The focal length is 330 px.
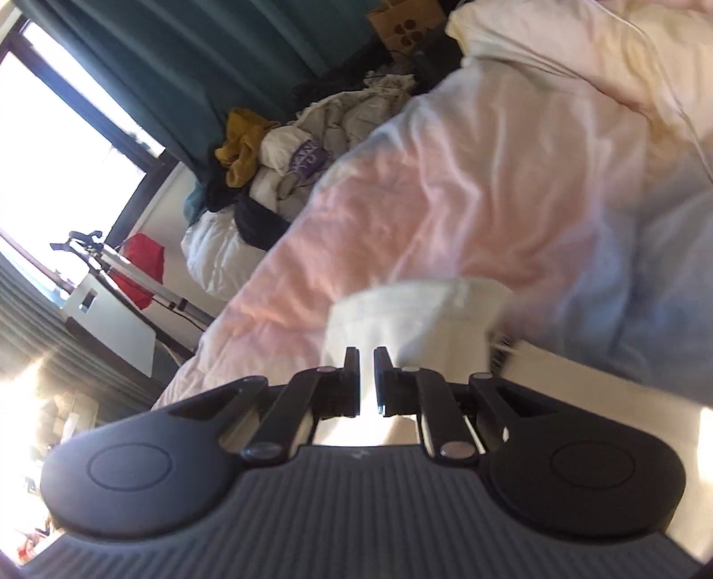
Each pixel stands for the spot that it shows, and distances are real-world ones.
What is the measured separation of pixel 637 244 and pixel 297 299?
349 millimetres

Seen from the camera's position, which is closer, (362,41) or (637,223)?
(637,223)

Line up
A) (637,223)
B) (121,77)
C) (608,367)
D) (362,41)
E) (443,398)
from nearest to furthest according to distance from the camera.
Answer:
(443,398)
(608,367)
(637,223)
(121,77)
(362,41)

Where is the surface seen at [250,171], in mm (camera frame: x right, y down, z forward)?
(-345, -315, 963)

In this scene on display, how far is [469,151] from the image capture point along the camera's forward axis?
12.06 inches

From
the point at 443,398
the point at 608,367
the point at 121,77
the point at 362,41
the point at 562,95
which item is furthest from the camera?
the point at 362,41

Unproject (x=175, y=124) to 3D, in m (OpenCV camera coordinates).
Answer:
(-0.724, -0.576, 1.049)

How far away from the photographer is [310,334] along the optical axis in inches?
14.06

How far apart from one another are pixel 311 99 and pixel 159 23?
0.801m

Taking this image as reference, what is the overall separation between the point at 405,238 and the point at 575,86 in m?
0.283

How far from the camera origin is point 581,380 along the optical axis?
0.159m

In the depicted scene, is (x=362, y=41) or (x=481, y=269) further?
(x=362, y=41)

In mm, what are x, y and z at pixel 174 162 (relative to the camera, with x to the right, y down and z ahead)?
(-862, -507, 1291)

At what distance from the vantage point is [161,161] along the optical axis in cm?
128.6

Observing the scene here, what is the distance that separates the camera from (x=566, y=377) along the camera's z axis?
165 millimetres

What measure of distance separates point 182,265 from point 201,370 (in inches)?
43.59

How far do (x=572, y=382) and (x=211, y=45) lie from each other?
1.517 m

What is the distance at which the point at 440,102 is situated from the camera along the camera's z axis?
38.0 cm

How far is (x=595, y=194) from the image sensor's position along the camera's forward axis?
21.1cm

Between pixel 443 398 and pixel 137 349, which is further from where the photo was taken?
pixel 137 349

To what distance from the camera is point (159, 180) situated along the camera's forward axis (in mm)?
1295

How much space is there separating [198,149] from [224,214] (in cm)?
33.1

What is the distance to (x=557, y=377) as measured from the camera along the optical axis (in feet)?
0.550
